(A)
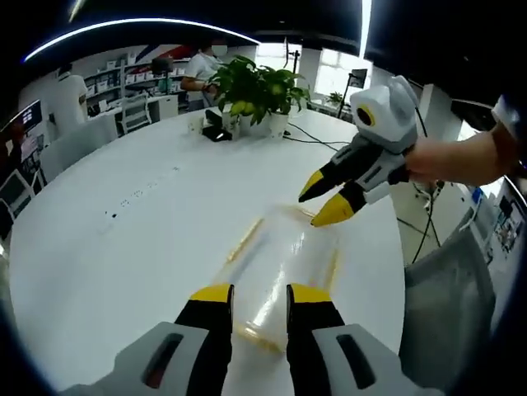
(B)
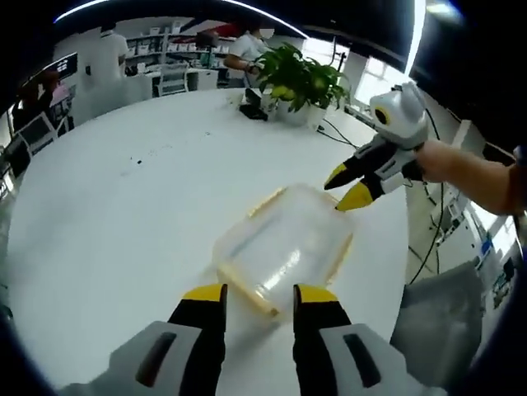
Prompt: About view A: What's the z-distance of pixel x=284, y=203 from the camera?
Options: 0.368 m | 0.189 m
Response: 0.368 m

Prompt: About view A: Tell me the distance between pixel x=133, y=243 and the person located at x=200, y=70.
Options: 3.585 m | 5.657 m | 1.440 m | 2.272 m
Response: 1.440 m

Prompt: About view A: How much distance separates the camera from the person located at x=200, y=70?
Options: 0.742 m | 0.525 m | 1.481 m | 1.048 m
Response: 1.048 m

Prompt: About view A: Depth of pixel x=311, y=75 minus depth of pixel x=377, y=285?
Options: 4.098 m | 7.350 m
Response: 4.098 m

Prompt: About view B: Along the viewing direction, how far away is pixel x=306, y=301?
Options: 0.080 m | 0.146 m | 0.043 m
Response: 0.080 m

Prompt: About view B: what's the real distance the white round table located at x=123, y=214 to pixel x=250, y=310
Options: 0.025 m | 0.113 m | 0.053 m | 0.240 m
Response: 0.240 m

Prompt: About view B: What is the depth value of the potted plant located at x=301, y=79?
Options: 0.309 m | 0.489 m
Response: 0.489 m

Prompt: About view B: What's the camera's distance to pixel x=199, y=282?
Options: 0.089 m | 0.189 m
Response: 0.189 m

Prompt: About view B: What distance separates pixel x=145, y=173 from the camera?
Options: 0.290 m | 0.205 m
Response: 0.290 m

